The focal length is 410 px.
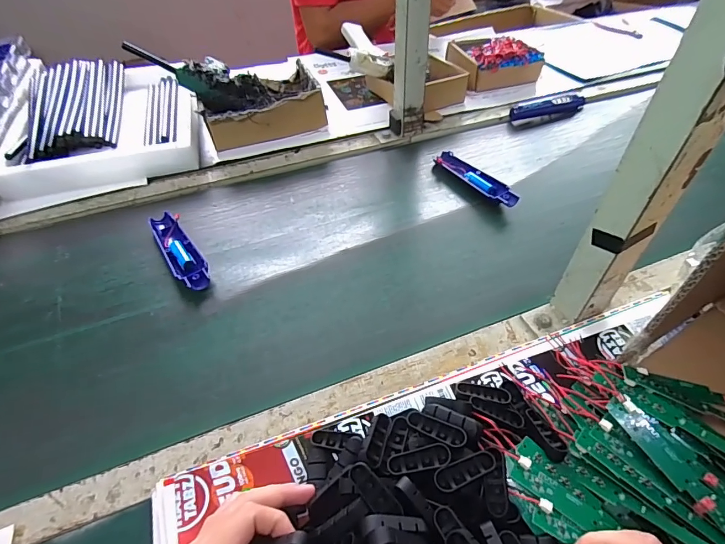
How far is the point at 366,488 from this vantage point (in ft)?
0.960

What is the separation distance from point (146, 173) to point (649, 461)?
2.439 feet

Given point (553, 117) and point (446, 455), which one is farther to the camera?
point (553, 117)

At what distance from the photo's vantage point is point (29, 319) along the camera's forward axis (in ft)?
1.636

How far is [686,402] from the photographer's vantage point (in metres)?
0.344

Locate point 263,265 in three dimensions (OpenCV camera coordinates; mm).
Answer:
(-130, -8, 542)

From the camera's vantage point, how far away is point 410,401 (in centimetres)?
38.5

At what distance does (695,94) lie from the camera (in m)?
0.267

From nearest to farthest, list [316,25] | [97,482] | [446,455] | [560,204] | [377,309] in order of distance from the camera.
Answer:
1. [446,455]
2. [97,482]
3. [377,309]
4. [560,204]
5. [316,25]

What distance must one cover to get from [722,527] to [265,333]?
42.3 cm

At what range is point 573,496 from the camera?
305mm

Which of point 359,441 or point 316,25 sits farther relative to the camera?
point 316,25

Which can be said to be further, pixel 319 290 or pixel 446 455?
pixel 319 290

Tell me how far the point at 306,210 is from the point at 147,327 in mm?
266

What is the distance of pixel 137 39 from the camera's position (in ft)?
7.704

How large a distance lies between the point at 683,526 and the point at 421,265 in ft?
1.131

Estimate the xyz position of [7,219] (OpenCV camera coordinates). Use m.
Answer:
(-0.529, -0.078, 0.626)

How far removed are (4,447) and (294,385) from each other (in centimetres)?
33.5

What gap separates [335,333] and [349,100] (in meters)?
0.582

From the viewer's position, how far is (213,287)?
51.6 centimetres

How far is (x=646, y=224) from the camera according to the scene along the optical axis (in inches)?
13.44

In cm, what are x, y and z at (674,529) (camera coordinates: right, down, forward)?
(22.9, 18.9, 29.0)

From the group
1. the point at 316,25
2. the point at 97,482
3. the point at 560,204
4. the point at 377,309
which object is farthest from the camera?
the point at 316,25
